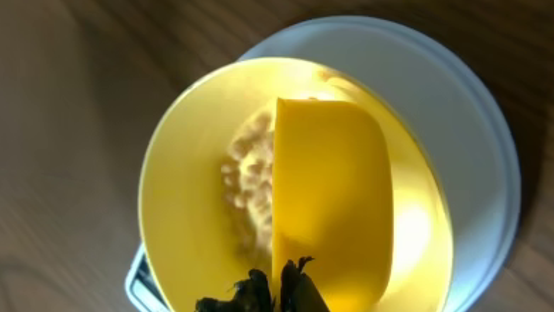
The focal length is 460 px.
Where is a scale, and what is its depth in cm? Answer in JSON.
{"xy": [371, 48], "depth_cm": 18.3}
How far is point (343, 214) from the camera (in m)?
0.12
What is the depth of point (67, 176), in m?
0.33
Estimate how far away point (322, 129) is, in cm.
12.5
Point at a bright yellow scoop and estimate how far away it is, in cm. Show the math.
Location: (330, 162)
Edge pixels: (274, 207), (393, 209)
Apparent size = √((393 − 274)² + (209 − 207)²) = 119 px
True size ≈ 3.2 cm
Depth = focal length × true size / apparent size = 460 × 3.2 / 119 = 12.4 cm
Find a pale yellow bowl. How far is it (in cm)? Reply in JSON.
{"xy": [199, 263], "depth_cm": 20.0}
